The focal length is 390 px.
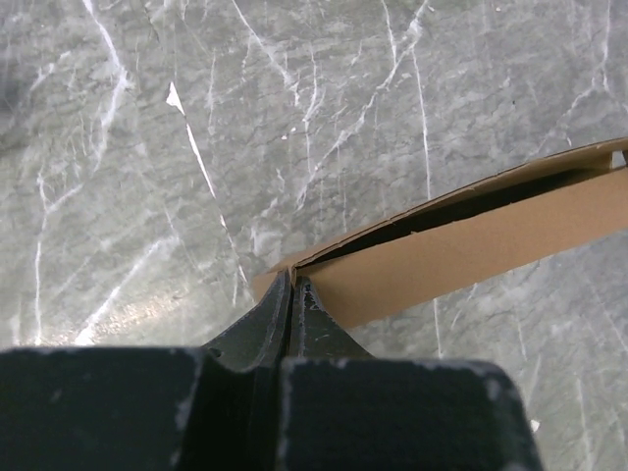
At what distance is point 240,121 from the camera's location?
1.004 ft

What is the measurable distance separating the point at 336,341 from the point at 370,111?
0.286 meters

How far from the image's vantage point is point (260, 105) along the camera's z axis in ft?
1.025

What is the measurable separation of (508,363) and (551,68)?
298 millimetres

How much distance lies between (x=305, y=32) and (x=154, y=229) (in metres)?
0.213

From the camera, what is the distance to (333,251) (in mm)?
171

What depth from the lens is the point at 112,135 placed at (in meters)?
0.283

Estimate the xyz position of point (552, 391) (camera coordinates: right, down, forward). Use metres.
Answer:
(0.198, 0.126, 0.313)

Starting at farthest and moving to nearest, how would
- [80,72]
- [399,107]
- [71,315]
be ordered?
[399,107]
[80,72]
[71,315]

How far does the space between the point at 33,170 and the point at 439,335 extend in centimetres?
32.3

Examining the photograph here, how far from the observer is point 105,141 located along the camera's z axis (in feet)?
0.923

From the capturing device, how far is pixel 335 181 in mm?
312

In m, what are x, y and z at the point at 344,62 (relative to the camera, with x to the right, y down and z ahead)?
(0.028, -0.155, 0.337)

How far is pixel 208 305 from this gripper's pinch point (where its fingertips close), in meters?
0.144

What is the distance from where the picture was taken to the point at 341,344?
82mm

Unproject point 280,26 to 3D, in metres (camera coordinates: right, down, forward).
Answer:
(-0.028, -0.183, 0.332)

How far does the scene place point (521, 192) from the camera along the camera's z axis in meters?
0.204

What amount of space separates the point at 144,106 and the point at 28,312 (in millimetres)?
166

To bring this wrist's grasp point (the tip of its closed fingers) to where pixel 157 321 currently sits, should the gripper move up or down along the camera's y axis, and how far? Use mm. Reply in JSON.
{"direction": "down", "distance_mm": 40}

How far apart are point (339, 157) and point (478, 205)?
0.483 feet

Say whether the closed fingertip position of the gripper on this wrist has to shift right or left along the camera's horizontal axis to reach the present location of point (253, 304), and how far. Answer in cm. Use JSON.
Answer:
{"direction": "left", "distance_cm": 3.7}

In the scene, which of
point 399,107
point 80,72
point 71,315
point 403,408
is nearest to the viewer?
point 403,408

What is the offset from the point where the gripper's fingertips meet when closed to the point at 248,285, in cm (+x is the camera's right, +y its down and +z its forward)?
(-4.1, 1.7, 13.2)

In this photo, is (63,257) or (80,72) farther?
(80,72)

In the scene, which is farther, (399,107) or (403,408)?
(399,107)

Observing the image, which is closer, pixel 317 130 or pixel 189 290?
pixel 189 290

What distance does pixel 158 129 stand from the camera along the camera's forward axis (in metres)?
0.291
